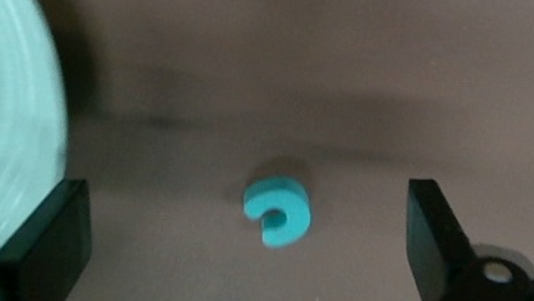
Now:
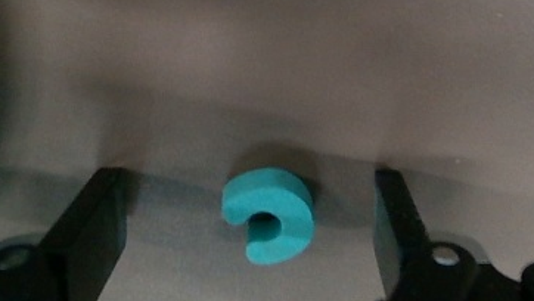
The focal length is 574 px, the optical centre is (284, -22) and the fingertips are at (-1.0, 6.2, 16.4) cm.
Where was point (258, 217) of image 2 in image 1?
[271, 212]
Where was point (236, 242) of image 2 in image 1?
[254, 230]
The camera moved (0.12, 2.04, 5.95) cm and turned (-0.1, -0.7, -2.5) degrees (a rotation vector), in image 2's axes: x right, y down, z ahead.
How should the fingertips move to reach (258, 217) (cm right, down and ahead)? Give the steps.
Same point in image 1: (271, 212)
Lens distortion: small
With the camera's turn undone = (271, 212) rotated by (0.1, 0.7, 2.5) degrees = (268, 210)
Shift in x = 268 − 258 = 10 px
Pixels from centre = 268 − 284 = -16 px
Depth = (focal length × move right − pixels from centre × move ahead) ÷ shift = (574 × 0.12 − (-16) × 5.95) ÷ 10 = (68.88 − (-95.2)) ÷ 10 = 164.08 ÷ 10 = 16.4 cm
Right of the camera = (x − centre x) × depth ÷ focal length = (258 − 284) × 16.4 ÷ 574 = -0.7 cm
Down from the camera = (y − centre y) × depth ÷ focal length = (217 − (-22)) × 16.4 ÷ 574 = 6.8 cm
From the fingertips = (right, down, depth) − fingertips = (-0.7, 6.8, 16.4) − (-1.0, 6.2, 16.4) = (0.3, 0.6, 0.0) cm
Between the fingers? yes
